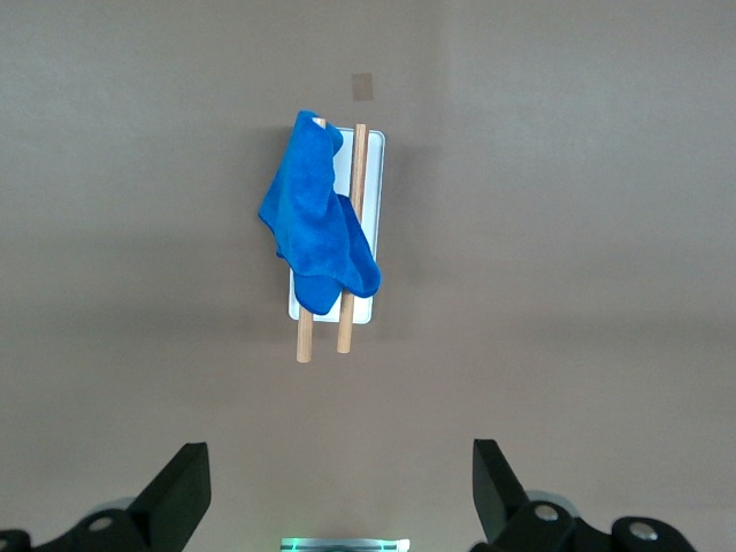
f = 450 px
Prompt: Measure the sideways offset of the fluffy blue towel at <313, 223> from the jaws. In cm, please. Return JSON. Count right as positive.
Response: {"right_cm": -4.4}

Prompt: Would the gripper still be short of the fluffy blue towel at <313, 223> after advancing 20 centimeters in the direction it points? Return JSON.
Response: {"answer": true}

